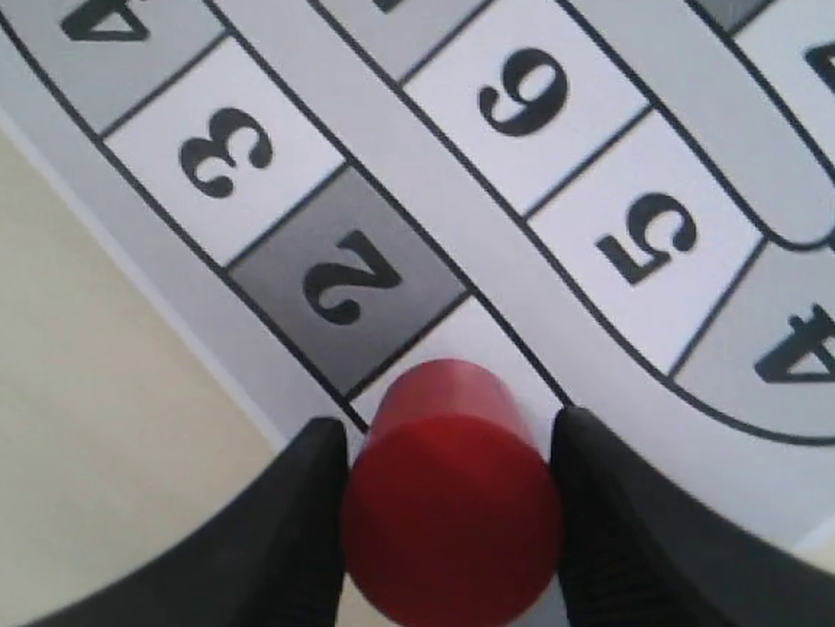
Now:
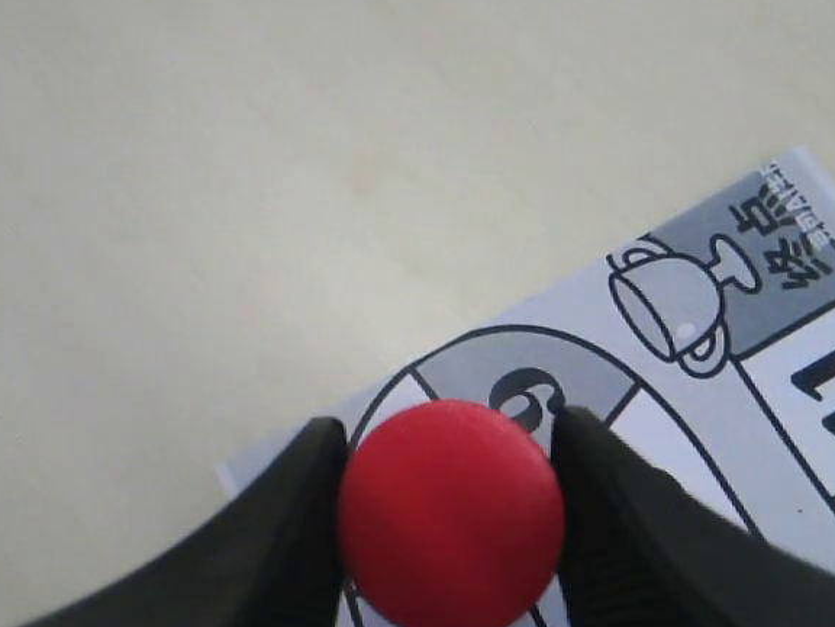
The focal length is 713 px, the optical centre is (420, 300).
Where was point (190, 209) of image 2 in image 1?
out of view
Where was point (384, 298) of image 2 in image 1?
out of view
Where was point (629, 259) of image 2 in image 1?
out of view
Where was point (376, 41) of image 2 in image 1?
out of view
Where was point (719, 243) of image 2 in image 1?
out of view
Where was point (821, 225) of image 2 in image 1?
out of view
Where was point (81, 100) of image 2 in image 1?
out of view
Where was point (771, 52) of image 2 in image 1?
out of view
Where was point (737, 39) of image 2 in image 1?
out of view
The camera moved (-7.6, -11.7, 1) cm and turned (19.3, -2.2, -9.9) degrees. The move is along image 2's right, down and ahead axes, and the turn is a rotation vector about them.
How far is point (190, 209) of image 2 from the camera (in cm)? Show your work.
In image 1: out of view, so can't triangulate
Depth by eye ≈ 24.6 cm
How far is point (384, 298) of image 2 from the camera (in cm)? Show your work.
In image 1: out of view, so can't triangulate
Depth by eye ≈ 23.3 cm
